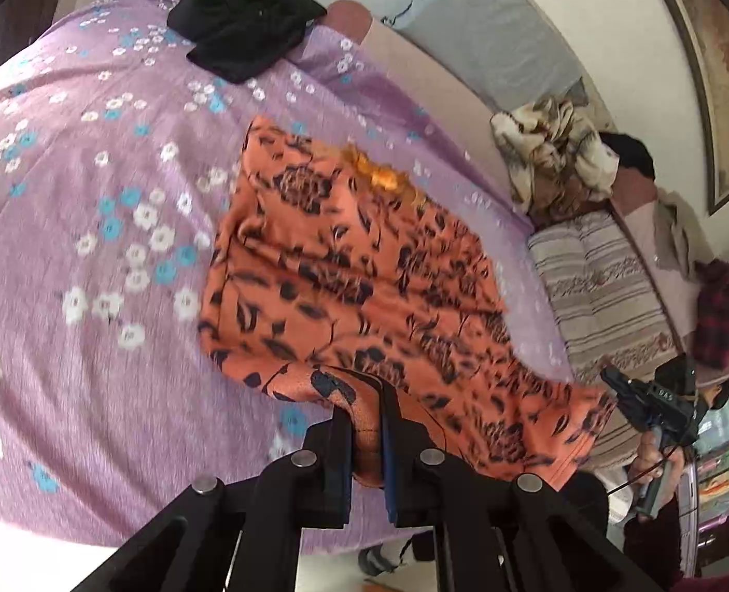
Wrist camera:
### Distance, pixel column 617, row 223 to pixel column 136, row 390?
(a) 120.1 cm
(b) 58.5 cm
(a) 120.1 cm

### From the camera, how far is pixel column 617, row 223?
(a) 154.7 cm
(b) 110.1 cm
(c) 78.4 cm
(c) 78.4 cm

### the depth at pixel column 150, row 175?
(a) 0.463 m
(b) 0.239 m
(b) 0.239 m

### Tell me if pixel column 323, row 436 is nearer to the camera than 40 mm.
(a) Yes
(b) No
(b) No

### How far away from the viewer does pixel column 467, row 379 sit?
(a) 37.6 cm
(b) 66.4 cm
(a) 37.6 cm

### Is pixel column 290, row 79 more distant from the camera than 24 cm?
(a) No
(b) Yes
(b) Yes

